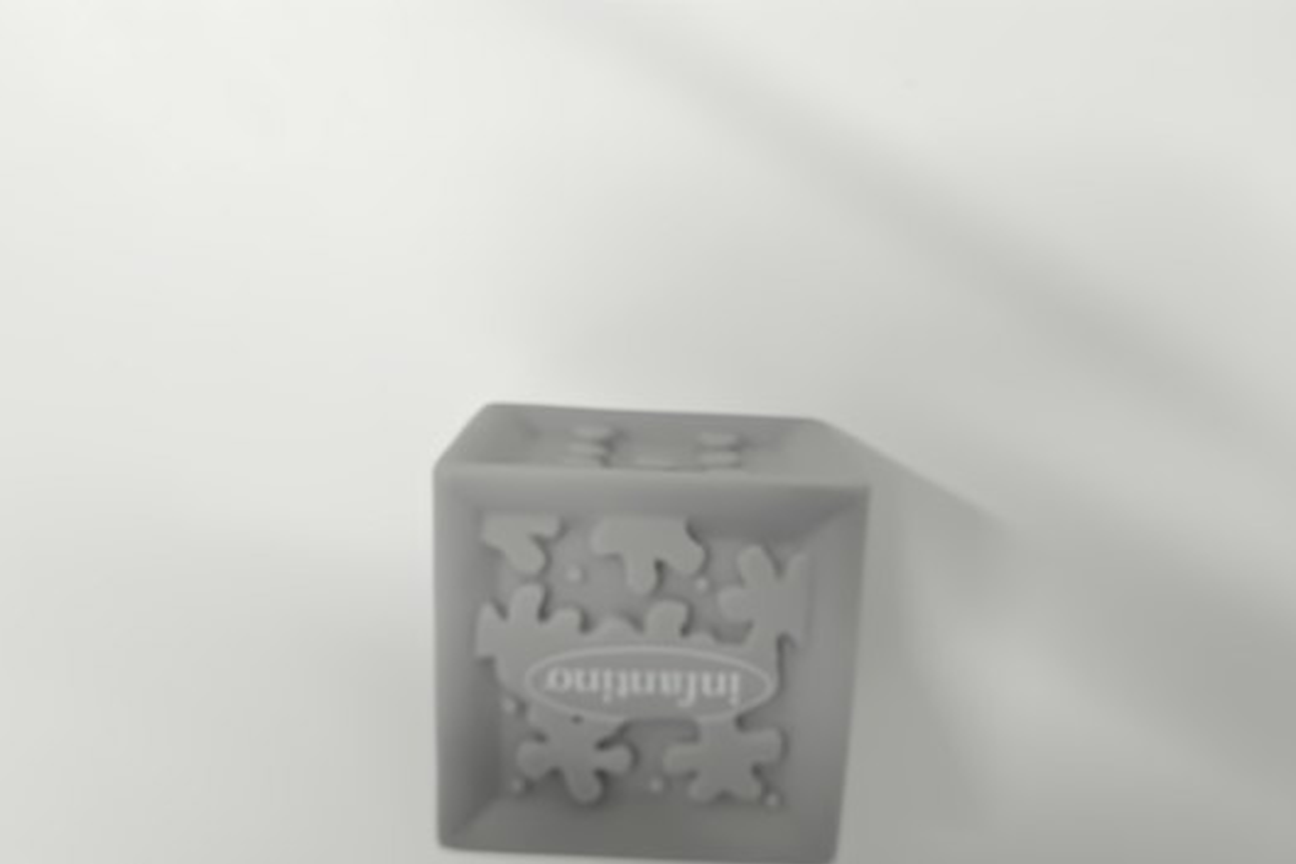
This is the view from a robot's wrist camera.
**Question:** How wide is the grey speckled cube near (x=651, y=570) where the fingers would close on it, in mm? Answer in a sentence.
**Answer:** In reality, the grey speckled cube near (x=651, y=570) is 54 millimetres wide.

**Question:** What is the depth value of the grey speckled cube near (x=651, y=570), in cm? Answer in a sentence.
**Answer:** The distance between the lens and the grey speckled cube near (x=651, y=570) is 15.8 centimetres.

